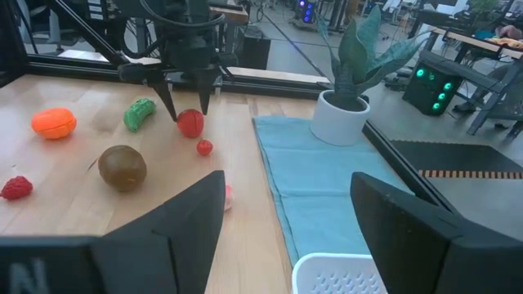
I need the approach-axis distance from the fingertips to the red toy strawberry located at (x=17, y=189). Give it in centimeters. 16.1
55 centimetres forward along the gripper axis — would that still leave it short of the orange toy fruit located at (x=53, y=122)? Write 1 for yes and 0 for no. 0
How far laterally do the gripper fingers have to travel to be aligned with the orange toy fruit located at (x=53, y=122)? Give it in centimeters. 30.8 left
lateral delta fingertips to the red toy strawberry located at (x=17, y=189)
Give it in centimeters. 28.2 left
